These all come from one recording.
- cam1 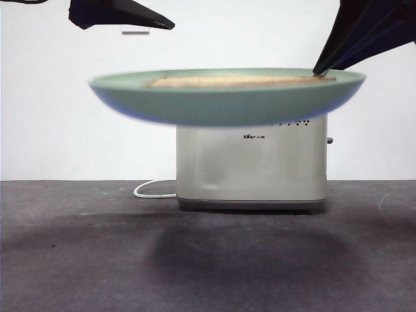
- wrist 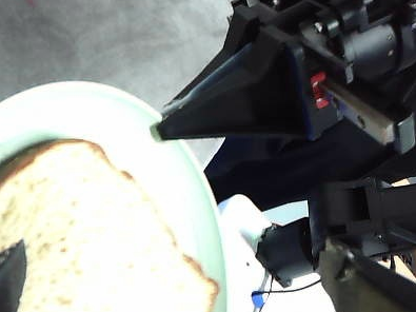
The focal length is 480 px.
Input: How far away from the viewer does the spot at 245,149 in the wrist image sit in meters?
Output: Roughly 0.868 meters.
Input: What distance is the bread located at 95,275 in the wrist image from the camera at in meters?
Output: 0.209 meters or so.
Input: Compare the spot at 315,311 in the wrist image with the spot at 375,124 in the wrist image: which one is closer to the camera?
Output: The spot at 375,124 in the wrist image, I think.
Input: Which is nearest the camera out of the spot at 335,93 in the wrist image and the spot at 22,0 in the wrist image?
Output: Looks like the spot at 335,93 in the wrist image.
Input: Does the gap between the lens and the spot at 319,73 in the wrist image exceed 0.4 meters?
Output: no
